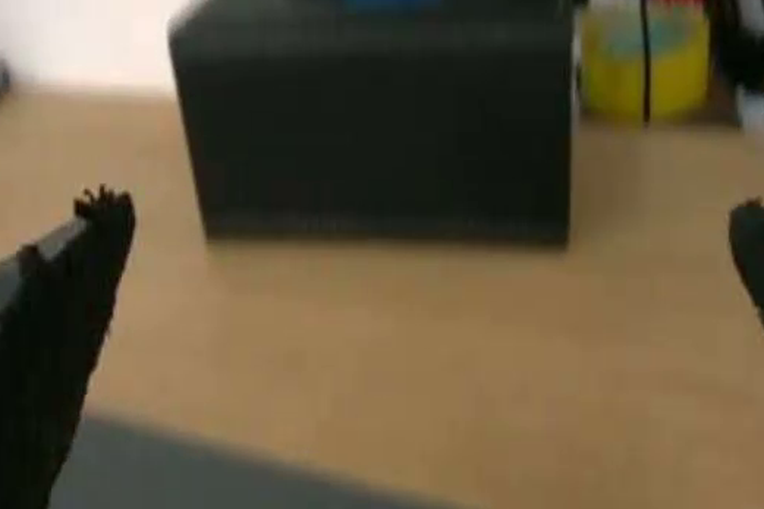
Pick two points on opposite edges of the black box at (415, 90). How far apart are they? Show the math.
True size ~ 19.5 cm
Edge pixels: (178, 90), (572, 90)
Apparent size = 572 - 178 = 394 px
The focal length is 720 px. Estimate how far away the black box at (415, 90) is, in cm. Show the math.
Distance from the camera = focal length * true size / apparent size = 720 * 19.5 / 394 = 35.6 cm
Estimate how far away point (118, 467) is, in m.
0.295
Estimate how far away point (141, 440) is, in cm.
30.4
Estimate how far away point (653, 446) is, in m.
0.275
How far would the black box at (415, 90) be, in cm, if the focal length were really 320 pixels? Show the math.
Distance from the camera = focal length * true size / apparent size = 320 * 19.5 / 394 = 15.8 cm
